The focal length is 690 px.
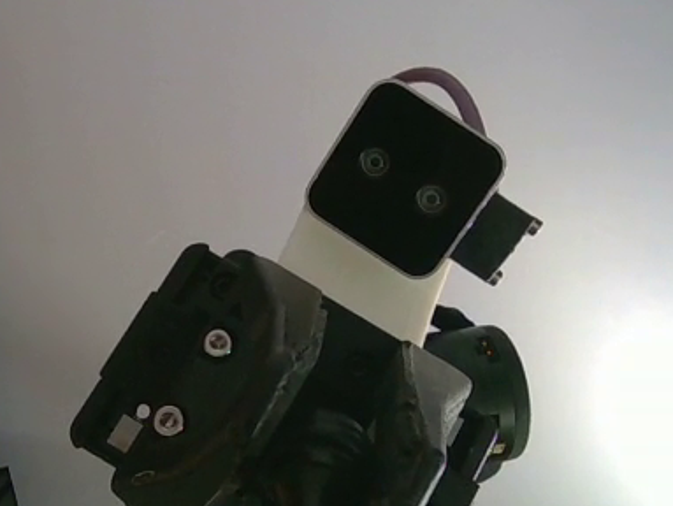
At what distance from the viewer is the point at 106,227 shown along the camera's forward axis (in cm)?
69.2

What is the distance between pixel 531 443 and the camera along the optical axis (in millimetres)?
783

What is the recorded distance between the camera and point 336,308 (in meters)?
0.178

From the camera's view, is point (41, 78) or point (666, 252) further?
point (666, 252)

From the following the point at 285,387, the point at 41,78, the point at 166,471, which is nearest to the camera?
the point at 285,387

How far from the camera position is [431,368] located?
0.155m

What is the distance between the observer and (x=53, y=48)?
67.4 centimetres

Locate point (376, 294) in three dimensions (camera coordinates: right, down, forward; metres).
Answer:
(0.011, 0.011, 0.188)

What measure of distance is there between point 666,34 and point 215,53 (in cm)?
48.8

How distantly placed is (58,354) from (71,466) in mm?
122

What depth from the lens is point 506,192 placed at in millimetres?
760

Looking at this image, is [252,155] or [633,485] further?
[633,485]

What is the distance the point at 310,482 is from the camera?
95 mm

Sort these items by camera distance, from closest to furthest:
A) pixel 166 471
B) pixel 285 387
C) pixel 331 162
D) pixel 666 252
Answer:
pixel 285 387 < pixel 166 471 < pixel 331 162 < pixel 666 252

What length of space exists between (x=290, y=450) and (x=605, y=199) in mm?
745

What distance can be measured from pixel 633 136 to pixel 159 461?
0.752 metres

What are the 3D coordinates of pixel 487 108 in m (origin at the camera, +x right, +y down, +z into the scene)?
(0.160, -0.153, 0.746)

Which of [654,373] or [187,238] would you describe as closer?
[187,238]

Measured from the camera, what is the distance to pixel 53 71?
0.675m

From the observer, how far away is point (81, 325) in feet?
2.279

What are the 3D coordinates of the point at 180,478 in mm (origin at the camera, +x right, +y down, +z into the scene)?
(-30, 43, 127)

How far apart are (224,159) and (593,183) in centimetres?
40.2

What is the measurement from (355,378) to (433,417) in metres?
0.058
